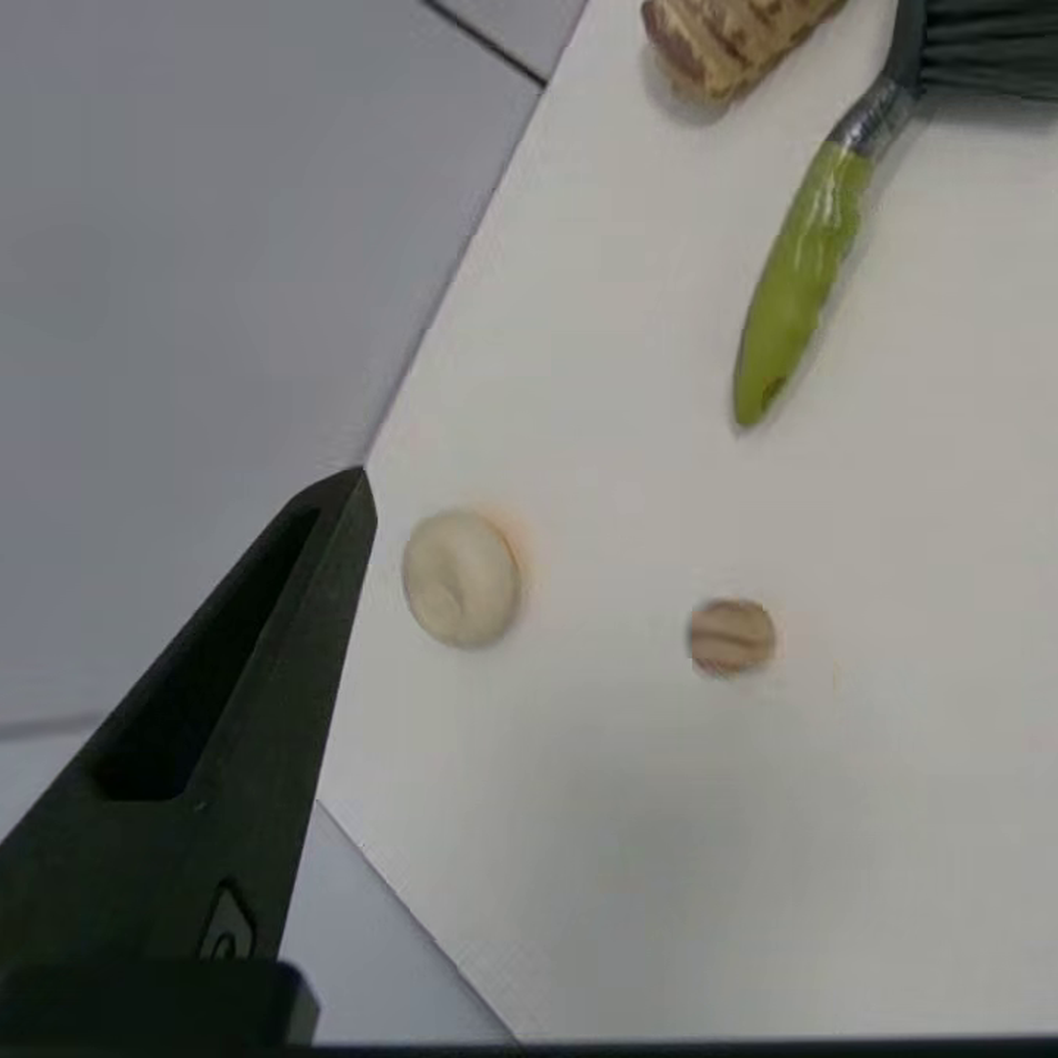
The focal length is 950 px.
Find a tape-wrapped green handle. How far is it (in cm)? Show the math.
Pixel: (811, 247)
Edges: (737, 421), (852, 152)
Size in pixels = sqrt((852 - 737)^2 + (421 - 152)^2) = 293 px
Physical size: about 11.5 cm
Distance = focal length * physical size / size in pixels = 950 * 11.5 / 293 = 37.3 cm
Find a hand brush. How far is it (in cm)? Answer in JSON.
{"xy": [1014, 49], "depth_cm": 34.0}
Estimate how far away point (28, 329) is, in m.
0.381
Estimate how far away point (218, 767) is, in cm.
7.6
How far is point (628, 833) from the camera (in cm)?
44.4
